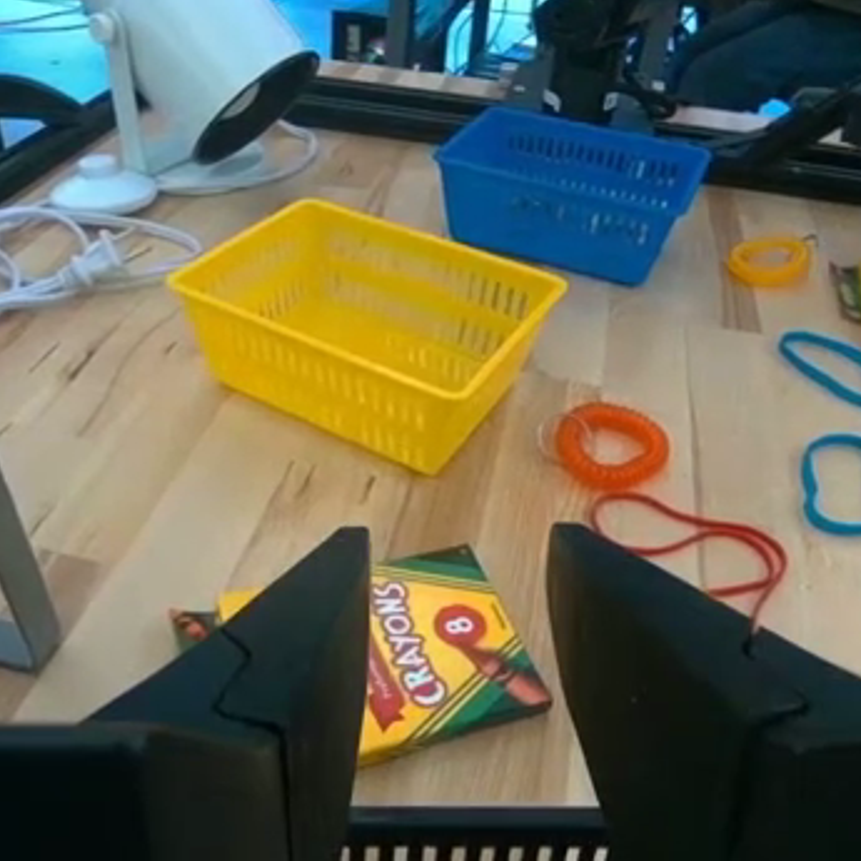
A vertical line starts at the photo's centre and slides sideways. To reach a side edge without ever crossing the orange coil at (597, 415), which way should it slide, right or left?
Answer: Left
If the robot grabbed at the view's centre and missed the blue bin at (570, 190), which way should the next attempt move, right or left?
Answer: Right
